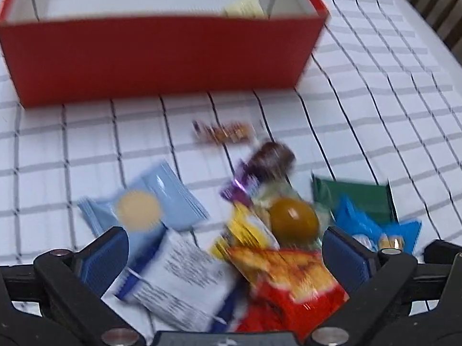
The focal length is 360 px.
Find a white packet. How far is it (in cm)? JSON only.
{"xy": [176, 279], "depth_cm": 23.9}
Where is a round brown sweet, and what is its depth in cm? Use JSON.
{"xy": [294, 217], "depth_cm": 27.3}
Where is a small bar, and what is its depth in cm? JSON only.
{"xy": [225, 132], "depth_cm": 32.4}
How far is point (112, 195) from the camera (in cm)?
27.8
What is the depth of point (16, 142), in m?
0.289
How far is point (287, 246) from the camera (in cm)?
27.3
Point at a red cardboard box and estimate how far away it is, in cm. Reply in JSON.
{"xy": [158, 57], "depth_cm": 29.3}
